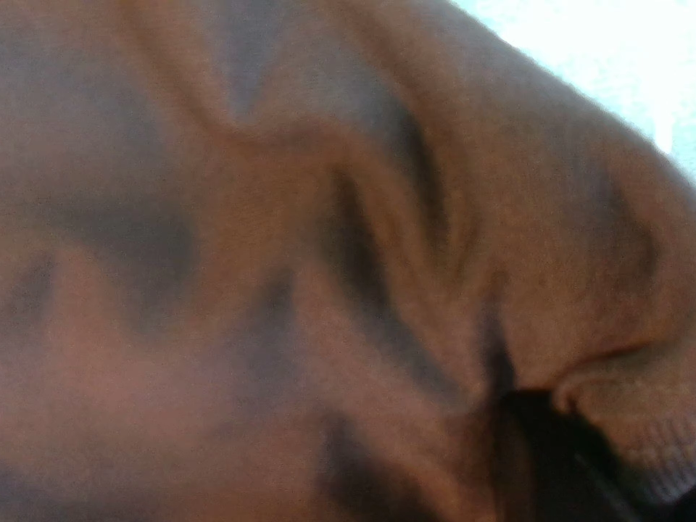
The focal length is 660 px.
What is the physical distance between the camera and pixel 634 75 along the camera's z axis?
0.426 feet

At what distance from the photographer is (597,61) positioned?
12.9 centimetres

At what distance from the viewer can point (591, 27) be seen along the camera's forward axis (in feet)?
0.416

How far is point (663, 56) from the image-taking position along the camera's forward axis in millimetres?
129

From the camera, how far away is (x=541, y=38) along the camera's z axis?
0.127 meters

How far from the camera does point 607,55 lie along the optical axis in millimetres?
129

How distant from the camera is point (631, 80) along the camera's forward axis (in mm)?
130
